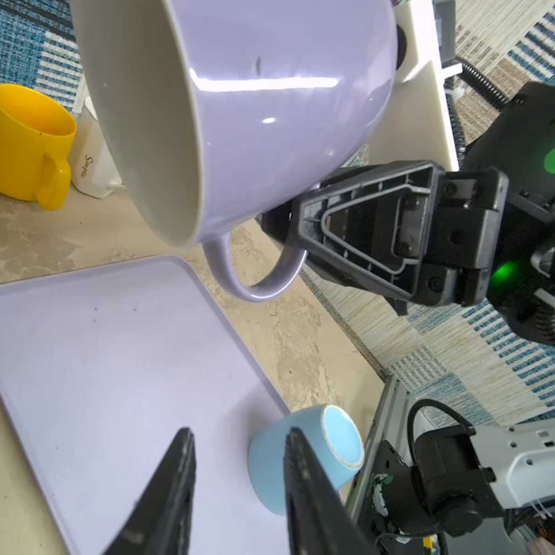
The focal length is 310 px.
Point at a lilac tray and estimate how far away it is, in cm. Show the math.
Pixel: (117, 357)
Endpoints: (32, 467), (261, 368)
Size in pixels = √((261 − 32)² + (467 − 368)²) = 249 px
Actual size ≈ 27.3 cm
Depth = focal length × actual size ÷ size in pixels = 310 × 27.3 ÷ 249 = 34.0 cm
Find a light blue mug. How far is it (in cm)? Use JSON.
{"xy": [327, 424], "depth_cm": 30.1}
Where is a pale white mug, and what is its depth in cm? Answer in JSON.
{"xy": [95, 178], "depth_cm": 42.9}
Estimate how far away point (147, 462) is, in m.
0.285
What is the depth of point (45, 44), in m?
0.481
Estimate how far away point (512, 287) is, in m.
0.215
